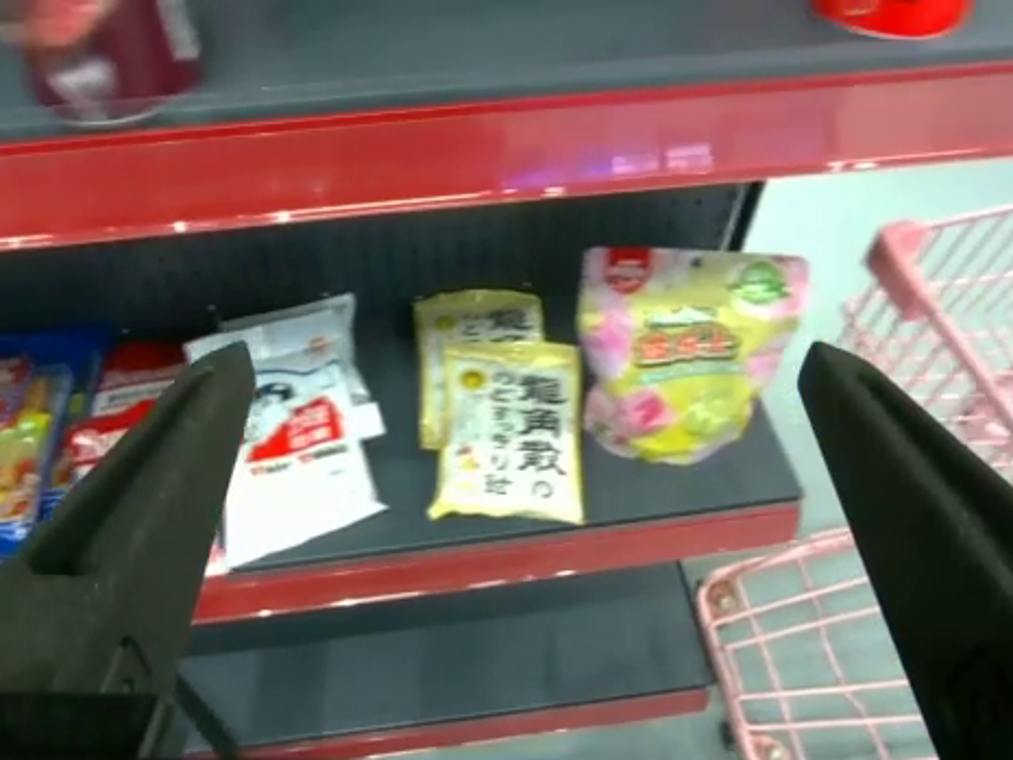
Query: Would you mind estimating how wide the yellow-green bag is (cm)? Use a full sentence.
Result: The yellow-green bag has a width of 15.8 cm.
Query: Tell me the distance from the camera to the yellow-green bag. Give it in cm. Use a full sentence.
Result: From the viewpoint of this photo, the yellow-green bag is 59.0 cm away.
